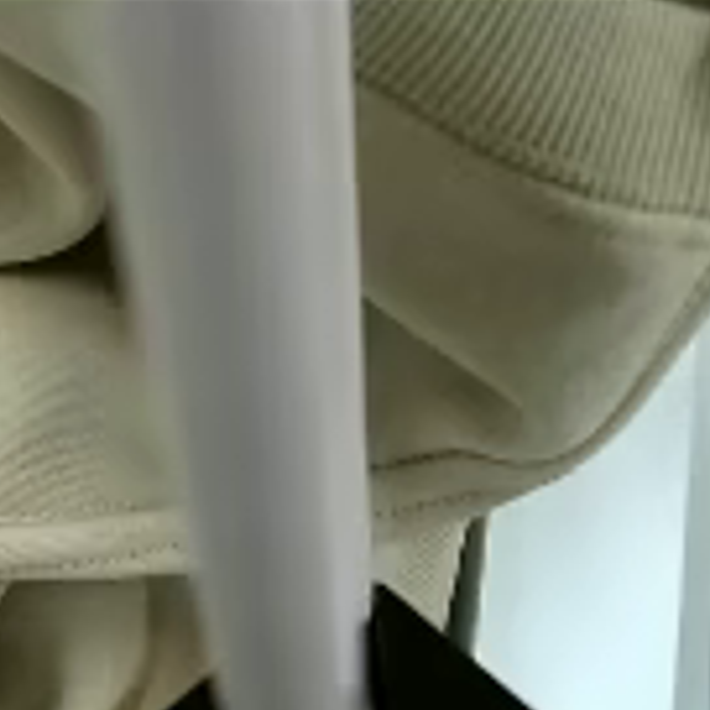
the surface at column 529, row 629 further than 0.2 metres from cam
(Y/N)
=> Y
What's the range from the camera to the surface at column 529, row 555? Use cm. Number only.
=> 32.6
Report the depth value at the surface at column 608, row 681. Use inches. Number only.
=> 12.8
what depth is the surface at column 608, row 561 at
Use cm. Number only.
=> 33.3
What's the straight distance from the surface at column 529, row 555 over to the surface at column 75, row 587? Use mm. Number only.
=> 126
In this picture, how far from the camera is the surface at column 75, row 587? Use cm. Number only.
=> 25.2
